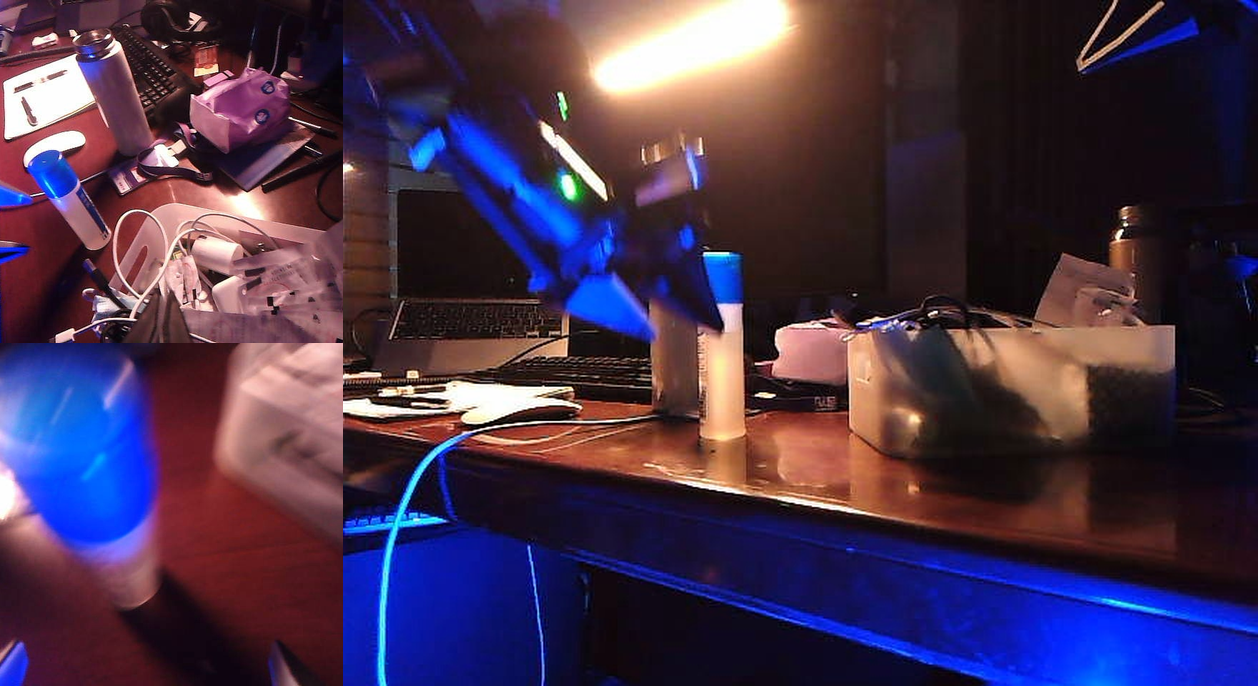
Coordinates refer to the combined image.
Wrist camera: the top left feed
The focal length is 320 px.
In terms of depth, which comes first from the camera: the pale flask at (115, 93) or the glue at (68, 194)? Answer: the glue
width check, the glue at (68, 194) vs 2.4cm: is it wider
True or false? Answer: true
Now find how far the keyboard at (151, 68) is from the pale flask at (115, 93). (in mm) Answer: 261mm
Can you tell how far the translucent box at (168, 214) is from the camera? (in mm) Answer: 356mm
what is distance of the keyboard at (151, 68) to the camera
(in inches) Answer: 27.9in
